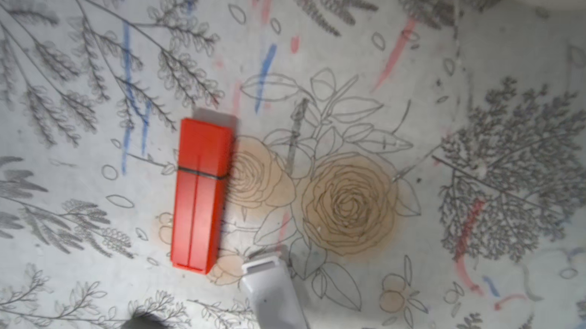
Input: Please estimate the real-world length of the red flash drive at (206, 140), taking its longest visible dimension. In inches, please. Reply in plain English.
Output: The longest visible dimension of the red flash drive at (206, 140) is 2 inches.
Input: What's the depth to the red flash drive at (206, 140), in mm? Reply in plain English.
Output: In this image, the depth of the red flash drive at (206, 140) is roughly 87 millimeters.
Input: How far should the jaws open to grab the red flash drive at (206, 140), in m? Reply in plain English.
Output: The physical width of the red flash drive at (206, 140) comes out to 0.02 meters.
